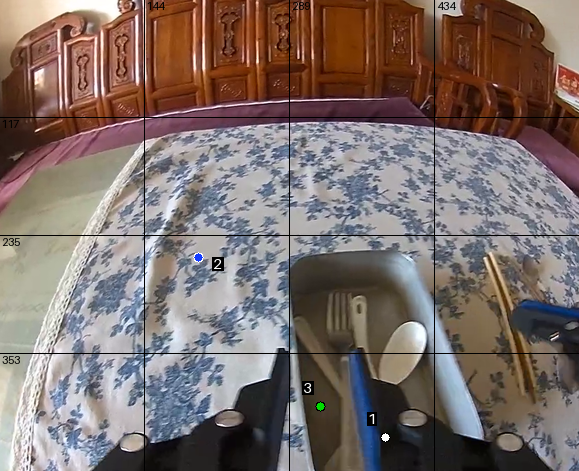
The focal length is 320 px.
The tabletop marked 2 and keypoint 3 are 23cm apart.
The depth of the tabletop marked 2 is 38cm.
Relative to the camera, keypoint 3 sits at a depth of 24cm.
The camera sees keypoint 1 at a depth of 6cm.
